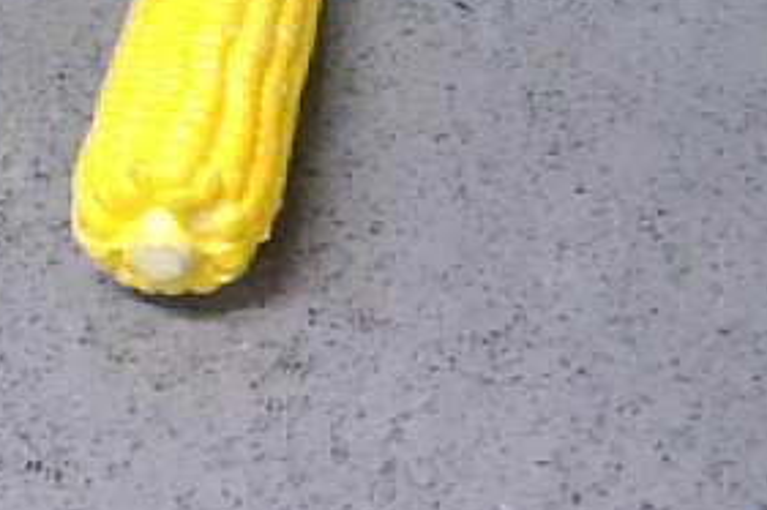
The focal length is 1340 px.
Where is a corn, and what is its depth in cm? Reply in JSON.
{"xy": [184, 165], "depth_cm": 29.4}
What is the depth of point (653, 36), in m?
0.383
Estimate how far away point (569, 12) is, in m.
0.389
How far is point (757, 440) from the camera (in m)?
0.305
